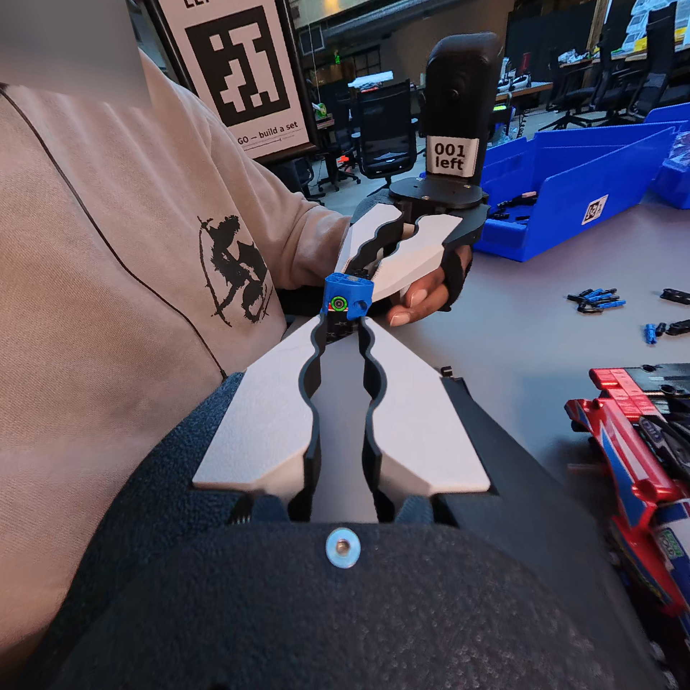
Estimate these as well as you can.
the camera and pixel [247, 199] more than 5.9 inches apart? Yes.
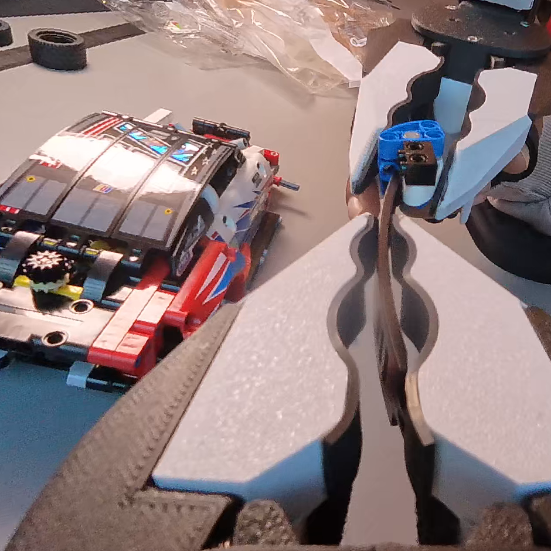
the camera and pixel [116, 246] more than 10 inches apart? No.
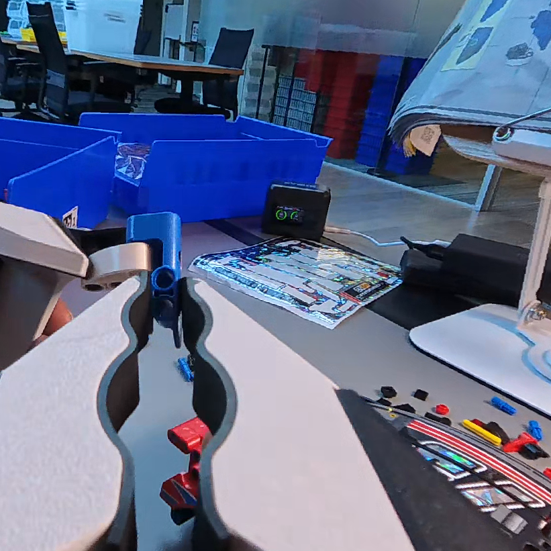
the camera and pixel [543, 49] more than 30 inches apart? No.
